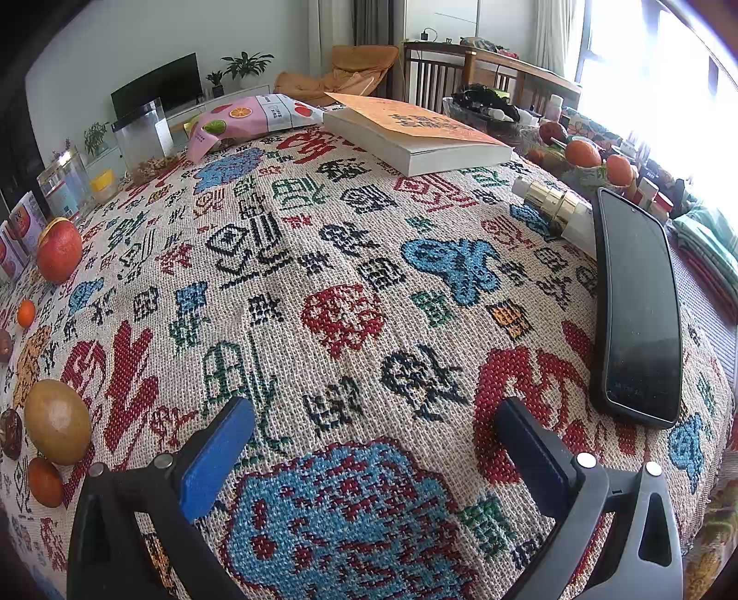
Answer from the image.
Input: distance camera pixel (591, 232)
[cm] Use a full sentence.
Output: The estimated depth of pixel (591, 232) from the camera is 15.6 centimetres.
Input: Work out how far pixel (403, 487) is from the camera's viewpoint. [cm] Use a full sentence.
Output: Looking through the camera, pixel (403, 487) is about 9.1 centimetres away.
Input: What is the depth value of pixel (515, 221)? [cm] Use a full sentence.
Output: Pixel (515, 221) appears at a camera distance of 18.9 centimetres.
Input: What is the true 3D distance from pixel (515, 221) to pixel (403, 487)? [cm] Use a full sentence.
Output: The 3D distance between pixel (515, 221) and pixel (403, 487) comes to 19.4 centimetres.
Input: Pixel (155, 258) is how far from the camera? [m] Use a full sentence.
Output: The range from the camera to pixel (155, 258) is 0.161 metres.
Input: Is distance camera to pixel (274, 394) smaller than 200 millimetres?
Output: Yes
